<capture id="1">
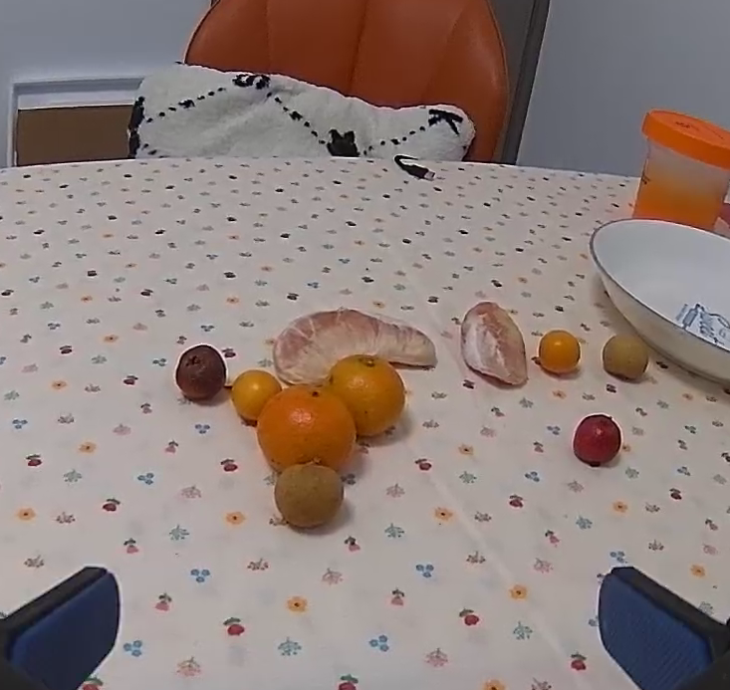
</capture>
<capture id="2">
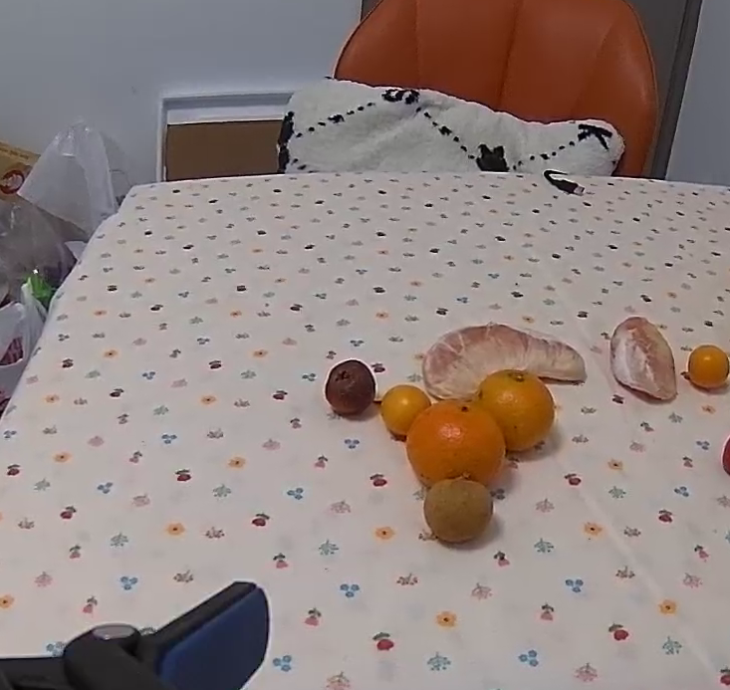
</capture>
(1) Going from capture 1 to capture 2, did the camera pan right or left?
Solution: left
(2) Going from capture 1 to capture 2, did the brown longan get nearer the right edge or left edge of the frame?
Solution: right edge
